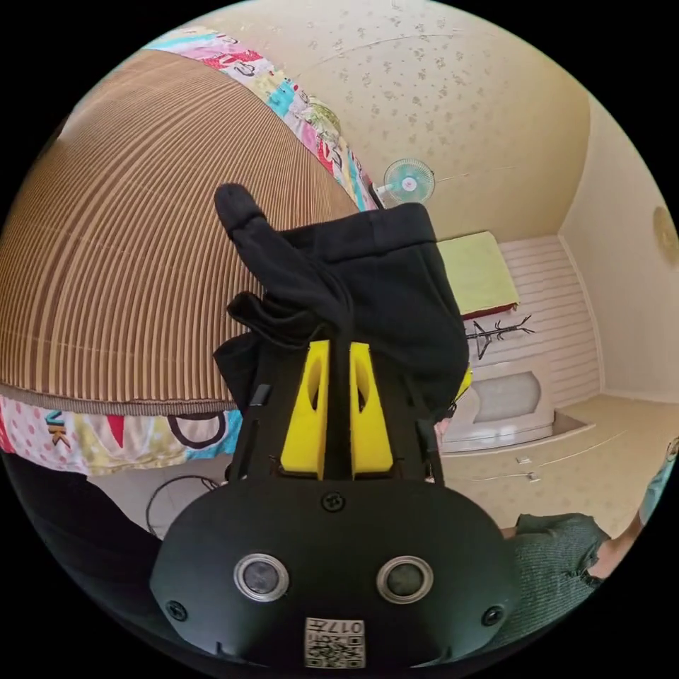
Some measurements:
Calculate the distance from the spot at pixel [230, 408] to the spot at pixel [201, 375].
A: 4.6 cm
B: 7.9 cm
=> A
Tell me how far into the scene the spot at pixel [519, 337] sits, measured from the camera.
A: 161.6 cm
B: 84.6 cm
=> A
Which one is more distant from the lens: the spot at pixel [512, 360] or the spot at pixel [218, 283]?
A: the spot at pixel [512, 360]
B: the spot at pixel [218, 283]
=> A
